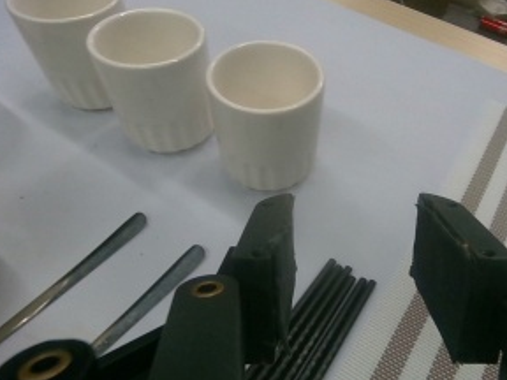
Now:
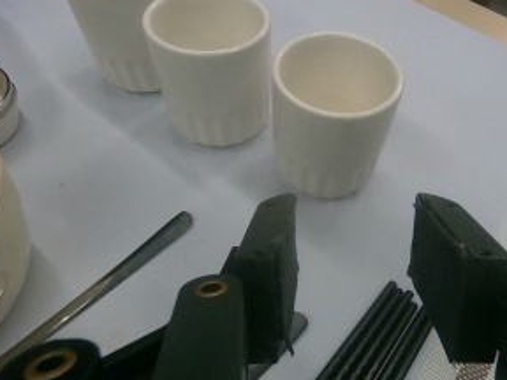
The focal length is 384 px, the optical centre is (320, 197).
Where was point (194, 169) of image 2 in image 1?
[148, 175]
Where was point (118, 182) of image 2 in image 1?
[76, 191]
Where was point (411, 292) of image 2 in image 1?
[349, 268]
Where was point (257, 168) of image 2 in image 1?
[207, 169]
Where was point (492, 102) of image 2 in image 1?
[425, 97]
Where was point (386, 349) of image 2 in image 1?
[327, 318]
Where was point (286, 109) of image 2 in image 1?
[220, 111]
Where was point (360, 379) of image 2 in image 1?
[303, 346]
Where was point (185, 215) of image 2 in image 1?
[140, 216]
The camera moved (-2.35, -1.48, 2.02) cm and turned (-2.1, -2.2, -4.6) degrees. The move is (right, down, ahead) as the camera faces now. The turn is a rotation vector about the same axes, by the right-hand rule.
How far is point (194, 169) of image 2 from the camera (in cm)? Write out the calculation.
Match in image 1: (148, 175)
Lens distortion: small
Without the rotation = (148, 175) rotated by (2.1, 2.2, 4.6) degrees = (168, 148)
Parallax in x = 168 − 194 = -26 px
Pixels from centre = 168 − 320 = -152 px
Depth = (focal length × move right − pixels from centre × move ahead) / parallax = (384 × (-2.35) − (-152) × 2.02) / (-26) = (-902.4 − (-307.04)) / (-26) = -595.36 / (-26) = 22.9 cm
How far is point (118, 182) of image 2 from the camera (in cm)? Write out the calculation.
Match in image 1: (76, 191)
Lens distortion: small
Without the rotation = (76, 191) rotated by (2.1, 2.2, 4.6) degrees = (97, 159)
Parallax in y = 159 − 182 = -23 px
Pixels from centre = 159 − 197 = -38 px
Depth = (focal length × move down − pixels from centre × move ahead) / parallax = (384 × (-1.48) − (-38) × 2.02) / (-23) = (-568.32 − (-76.76)) / (-23) = -491.56 / (-23) = 21.4 cm
